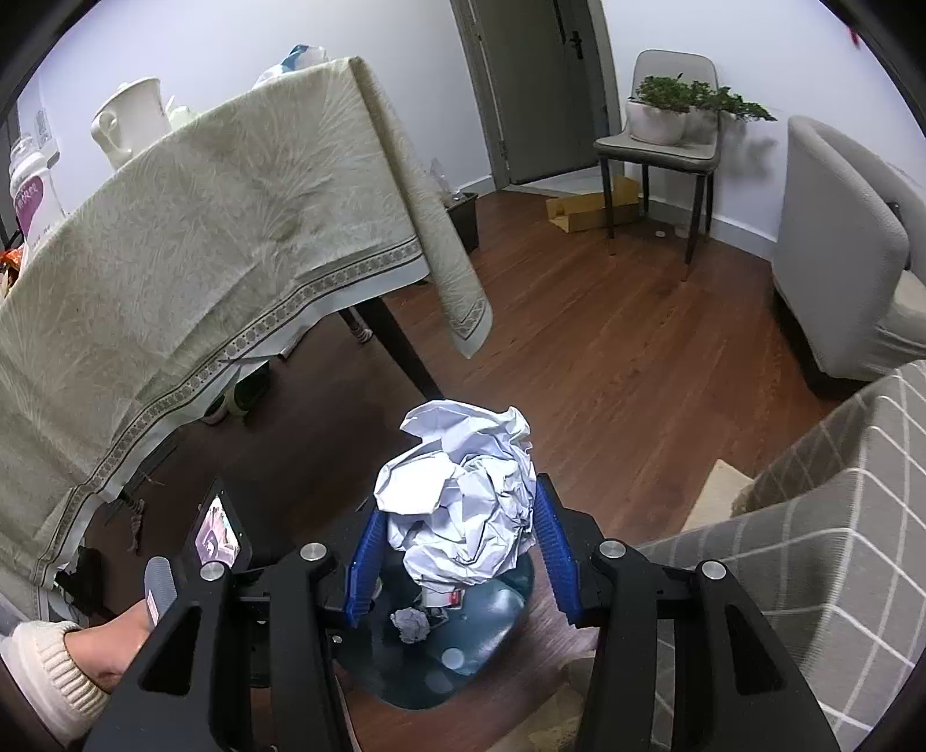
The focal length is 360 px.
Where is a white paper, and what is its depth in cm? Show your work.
Position in the image: (458, 497)
Edges: (375, 496), (533, 496)
Size in the image = 533 - 375 = 158 px
Physical size ≈ 4.8 cm
Distance = focal length × physical size / size in the image = 360 × 4.8 / 158 = 10.9 cm
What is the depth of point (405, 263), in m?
0.378
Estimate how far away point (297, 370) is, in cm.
110.2
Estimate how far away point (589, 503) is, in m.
0.614
